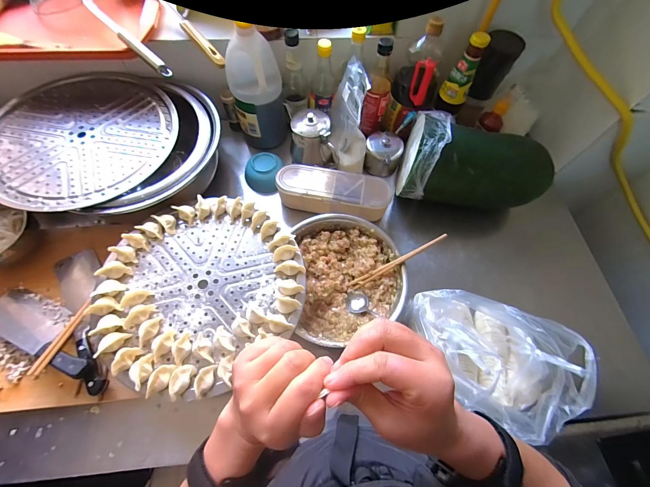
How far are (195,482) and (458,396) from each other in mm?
393

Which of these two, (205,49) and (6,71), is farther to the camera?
(6,71)

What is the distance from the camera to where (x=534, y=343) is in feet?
1.595

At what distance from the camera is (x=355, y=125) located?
63.0cm

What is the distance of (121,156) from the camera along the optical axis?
23.54 inches

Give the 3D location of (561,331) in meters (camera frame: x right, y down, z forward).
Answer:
(0.382, 0.141, 0.470)

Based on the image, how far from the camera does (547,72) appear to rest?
78.4 centimetres

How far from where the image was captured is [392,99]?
74.9cm

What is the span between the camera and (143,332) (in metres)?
0.473

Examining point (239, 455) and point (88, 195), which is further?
point (88, 195)

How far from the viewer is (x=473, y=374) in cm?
53.3

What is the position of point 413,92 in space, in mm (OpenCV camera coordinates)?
(216, -366, 708)

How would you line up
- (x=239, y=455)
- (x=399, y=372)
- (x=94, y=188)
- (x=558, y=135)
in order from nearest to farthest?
(x=399, y=372)
(x=239, y=455)
(x=94, y=188)
(x=558, y=135)

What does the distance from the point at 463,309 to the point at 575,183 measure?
791 millimetres

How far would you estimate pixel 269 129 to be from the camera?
2.547 feet

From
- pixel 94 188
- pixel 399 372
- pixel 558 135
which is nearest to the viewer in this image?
pixel 399 372

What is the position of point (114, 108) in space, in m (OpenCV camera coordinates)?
(-0.478, -0.306, 0.663)

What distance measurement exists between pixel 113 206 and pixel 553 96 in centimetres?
109.4

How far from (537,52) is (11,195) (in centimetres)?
125.1

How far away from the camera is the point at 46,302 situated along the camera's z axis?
1.881 feet

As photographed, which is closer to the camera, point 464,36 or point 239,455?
point 239,455

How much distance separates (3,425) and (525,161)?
1.136 meters

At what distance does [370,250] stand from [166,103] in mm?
574
